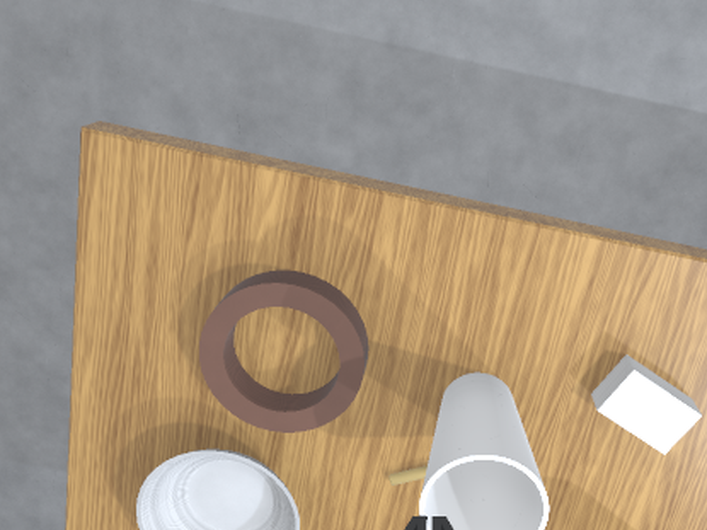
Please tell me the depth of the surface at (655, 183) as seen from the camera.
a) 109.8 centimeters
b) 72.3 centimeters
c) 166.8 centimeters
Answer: a)
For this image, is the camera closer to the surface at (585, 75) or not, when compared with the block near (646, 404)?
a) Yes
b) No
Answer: b)
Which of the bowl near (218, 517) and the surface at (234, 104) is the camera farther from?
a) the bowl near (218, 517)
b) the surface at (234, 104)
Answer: b)
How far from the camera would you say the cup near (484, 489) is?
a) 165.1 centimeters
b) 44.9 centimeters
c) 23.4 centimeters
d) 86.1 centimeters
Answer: b)
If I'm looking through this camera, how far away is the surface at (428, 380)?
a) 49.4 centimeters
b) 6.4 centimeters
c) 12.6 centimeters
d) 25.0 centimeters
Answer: a)
